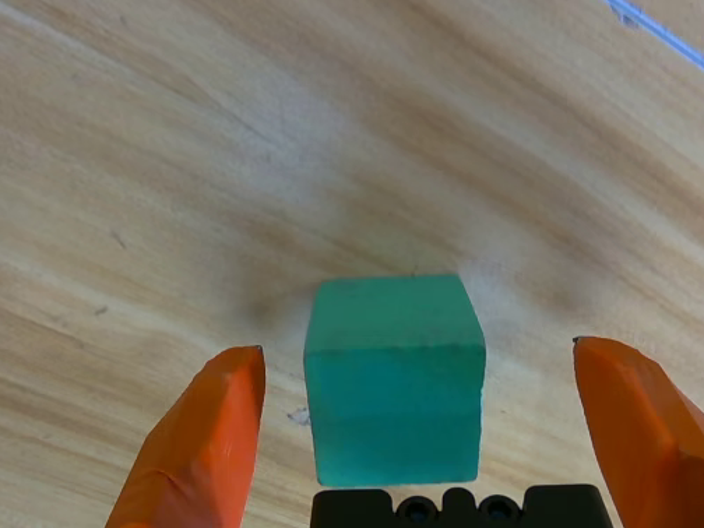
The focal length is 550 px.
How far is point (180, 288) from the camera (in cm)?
15.5
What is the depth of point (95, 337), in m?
0.161
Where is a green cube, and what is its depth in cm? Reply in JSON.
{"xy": [396, 396], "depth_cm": 12.6}
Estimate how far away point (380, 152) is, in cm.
14.0
